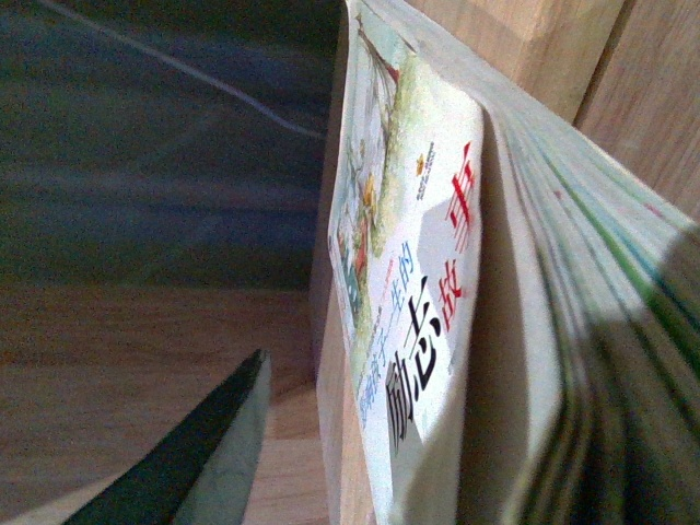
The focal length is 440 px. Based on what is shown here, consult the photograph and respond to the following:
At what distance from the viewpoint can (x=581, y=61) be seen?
91mm

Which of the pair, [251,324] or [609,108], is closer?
[609,108]

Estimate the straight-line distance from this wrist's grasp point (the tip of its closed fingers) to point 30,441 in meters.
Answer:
0.326

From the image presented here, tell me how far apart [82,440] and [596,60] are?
14.61 inches

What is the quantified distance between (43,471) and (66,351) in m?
0.116

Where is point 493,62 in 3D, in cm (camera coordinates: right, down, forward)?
(3.4, -4.8, 10.1)

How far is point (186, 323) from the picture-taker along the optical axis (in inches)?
17.03

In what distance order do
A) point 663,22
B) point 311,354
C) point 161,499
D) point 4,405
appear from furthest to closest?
1. point 311,354
2. point 4,405
3. point 663,22
4. point 161,499

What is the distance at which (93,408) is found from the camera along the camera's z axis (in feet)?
1.100

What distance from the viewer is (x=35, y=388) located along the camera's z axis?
1.116 feet

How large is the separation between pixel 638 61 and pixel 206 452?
11.6cm

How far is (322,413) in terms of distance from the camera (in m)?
0.354

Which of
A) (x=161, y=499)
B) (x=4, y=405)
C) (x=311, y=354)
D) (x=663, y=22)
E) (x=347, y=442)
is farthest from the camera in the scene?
(x=311, y=354)

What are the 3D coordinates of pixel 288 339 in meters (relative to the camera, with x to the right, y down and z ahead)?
(-0.062, 0.072, 0.437)

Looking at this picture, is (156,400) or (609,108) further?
(156,400)

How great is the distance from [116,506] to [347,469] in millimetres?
215

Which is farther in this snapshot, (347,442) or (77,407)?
(77,407)

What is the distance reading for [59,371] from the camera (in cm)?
35.8

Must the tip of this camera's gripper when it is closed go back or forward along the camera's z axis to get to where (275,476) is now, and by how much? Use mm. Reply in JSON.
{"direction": "forward", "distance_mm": 216}

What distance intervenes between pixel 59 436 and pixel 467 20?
1.193 feet

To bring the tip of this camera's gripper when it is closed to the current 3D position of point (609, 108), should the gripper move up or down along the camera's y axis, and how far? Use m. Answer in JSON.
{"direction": "up", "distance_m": 0.059}

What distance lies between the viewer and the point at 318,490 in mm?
313

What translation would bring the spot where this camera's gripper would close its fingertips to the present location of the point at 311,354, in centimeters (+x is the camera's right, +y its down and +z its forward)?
(-4.6, 6.2, 32.3)

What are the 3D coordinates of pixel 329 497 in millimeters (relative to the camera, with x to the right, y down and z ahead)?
(-14, 161, 304)

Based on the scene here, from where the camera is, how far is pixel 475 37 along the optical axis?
0.110m

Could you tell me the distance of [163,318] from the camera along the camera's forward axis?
0.433m

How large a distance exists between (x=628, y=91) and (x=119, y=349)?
41.4 centimetres
